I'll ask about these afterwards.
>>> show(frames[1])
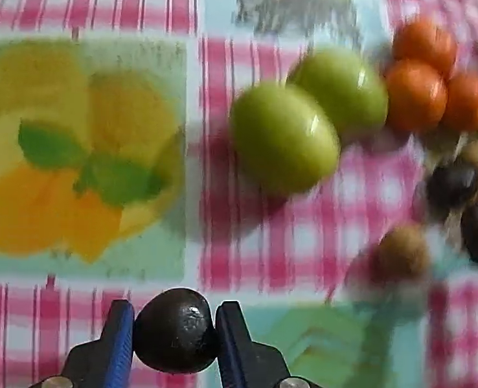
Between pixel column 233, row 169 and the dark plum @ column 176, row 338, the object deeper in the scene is pixel column 233, row 169.
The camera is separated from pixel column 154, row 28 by 18.7 cm.
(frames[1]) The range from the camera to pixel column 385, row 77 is 19.8 cm.
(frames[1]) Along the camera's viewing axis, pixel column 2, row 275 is 14.4 cm out.
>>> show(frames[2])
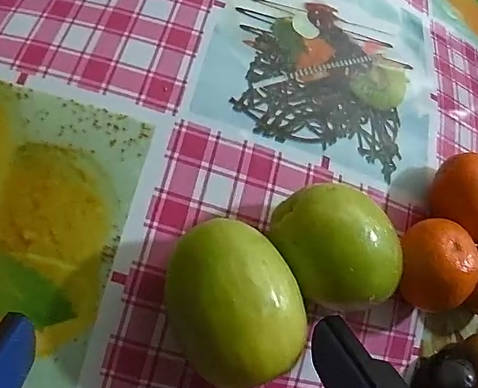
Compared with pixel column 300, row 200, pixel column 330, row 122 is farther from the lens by 4.4 cm.
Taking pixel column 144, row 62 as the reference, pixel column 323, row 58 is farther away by 2.6 cm.
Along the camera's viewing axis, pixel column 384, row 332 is 15.1 cm out.
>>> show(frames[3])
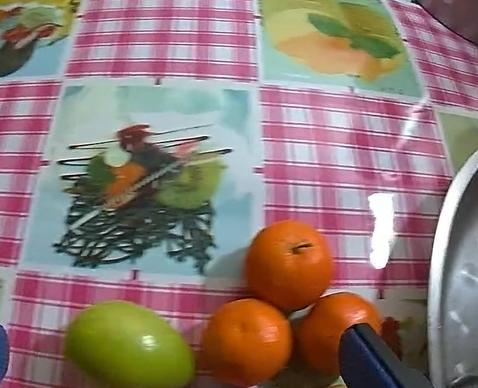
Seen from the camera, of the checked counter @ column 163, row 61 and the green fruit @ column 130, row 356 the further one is the checked counter.
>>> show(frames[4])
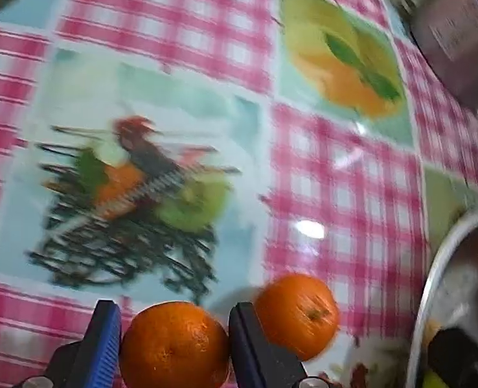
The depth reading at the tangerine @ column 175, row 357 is 10.7 cm.
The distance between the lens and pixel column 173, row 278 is 16.8 cm.
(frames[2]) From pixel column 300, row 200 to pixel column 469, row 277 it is 7.9 cm.
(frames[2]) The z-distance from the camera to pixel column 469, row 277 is 13.4 cm.
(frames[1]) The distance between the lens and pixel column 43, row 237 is 15.2 cm.
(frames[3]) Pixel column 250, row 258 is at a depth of 17.0 cm.
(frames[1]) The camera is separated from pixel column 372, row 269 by 18.9 cm.
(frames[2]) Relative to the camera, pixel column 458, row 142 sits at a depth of 19.0 cm.
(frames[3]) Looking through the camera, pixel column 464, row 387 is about 15.9 cm away.
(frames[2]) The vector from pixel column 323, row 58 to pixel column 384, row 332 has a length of 12.2 cm.
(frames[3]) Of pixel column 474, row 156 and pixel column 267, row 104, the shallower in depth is pixel column 474, row 156.
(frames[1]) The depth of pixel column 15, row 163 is 15.6 cm.
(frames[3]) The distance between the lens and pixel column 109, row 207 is 19.7 cm.
